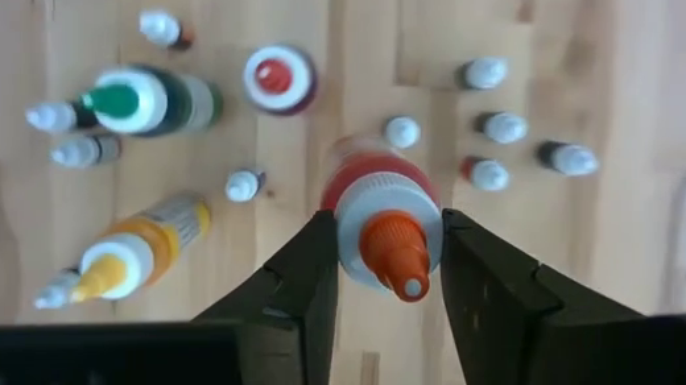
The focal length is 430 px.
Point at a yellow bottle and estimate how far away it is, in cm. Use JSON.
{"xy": [136, 251], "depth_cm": 19.3}
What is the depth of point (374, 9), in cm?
27.3
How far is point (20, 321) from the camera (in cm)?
28.4
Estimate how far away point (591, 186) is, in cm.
28.8
